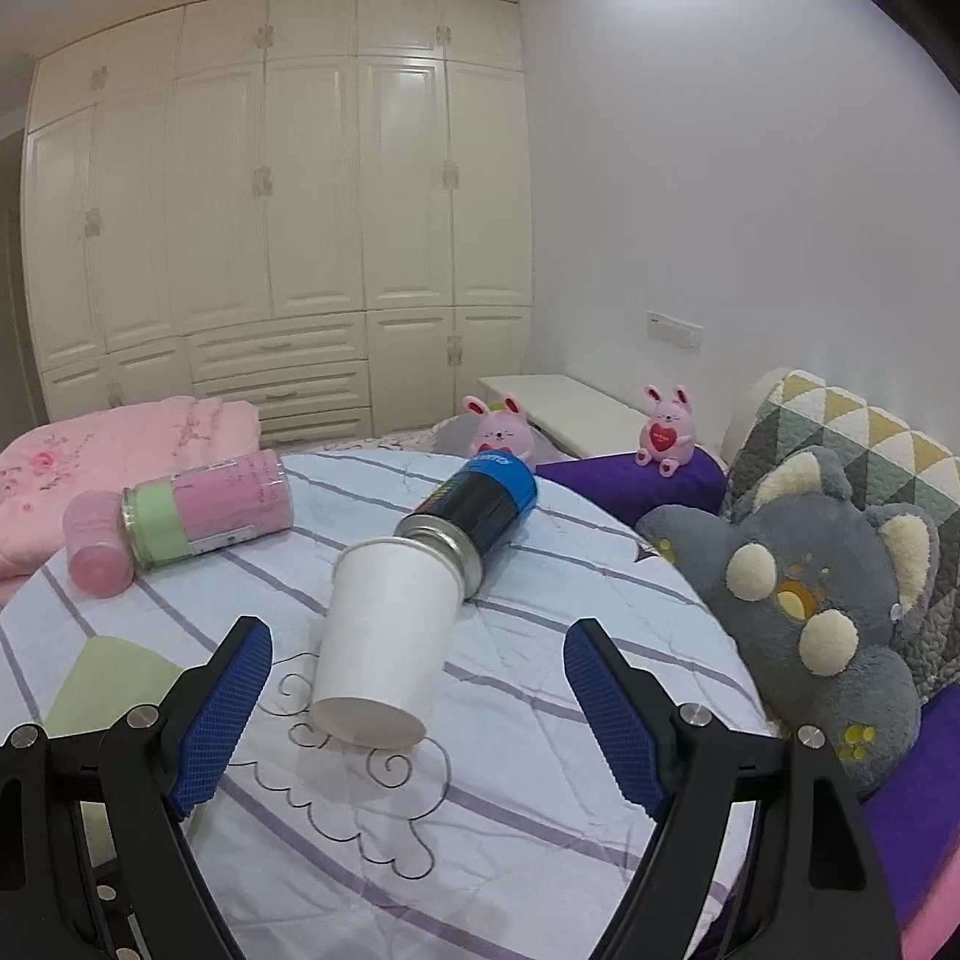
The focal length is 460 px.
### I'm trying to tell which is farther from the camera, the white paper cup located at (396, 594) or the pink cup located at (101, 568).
My answer is the pink cup.

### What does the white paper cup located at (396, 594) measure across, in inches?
Somewhere near 2.2 inches.

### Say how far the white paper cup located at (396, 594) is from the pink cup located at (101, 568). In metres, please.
About 0.234 metres.

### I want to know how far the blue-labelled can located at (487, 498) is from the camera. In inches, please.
Close to 11.6 inches.

